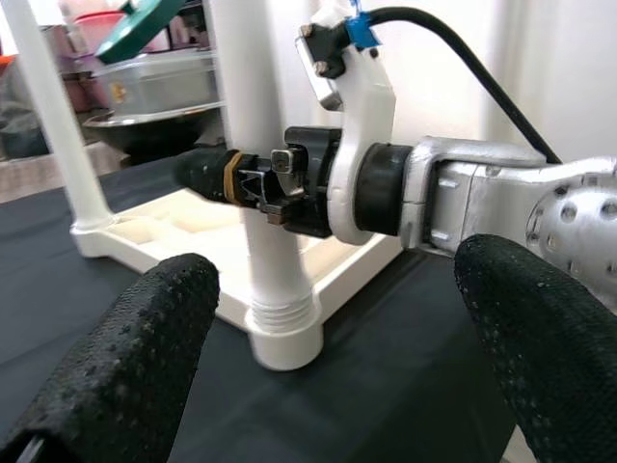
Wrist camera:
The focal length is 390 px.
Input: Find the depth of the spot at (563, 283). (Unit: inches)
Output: 2.9 inches
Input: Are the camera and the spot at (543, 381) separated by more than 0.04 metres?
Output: yes
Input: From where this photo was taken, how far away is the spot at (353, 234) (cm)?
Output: 19.5 centimetres
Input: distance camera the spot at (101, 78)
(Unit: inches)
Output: 37.7 inches
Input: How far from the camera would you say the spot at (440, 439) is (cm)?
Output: 21.6 centimetres
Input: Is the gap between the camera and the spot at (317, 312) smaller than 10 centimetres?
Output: no
